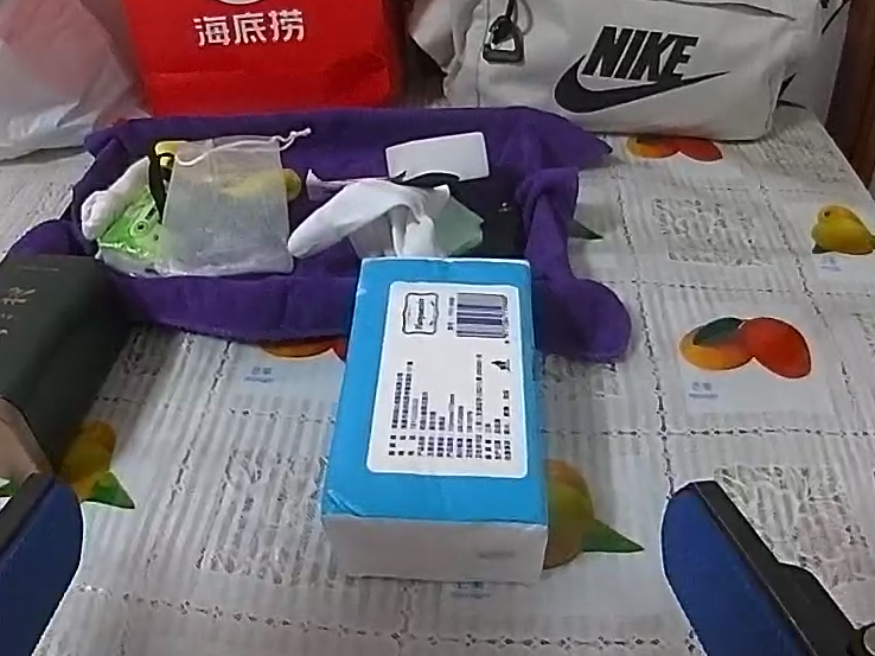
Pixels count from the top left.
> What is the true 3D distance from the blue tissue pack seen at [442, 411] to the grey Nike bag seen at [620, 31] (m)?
0.371m
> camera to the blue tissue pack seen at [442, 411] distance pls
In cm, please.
30.4cm
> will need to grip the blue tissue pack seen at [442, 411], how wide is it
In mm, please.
87mm
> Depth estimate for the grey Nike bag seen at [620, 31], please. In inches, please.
20.7in
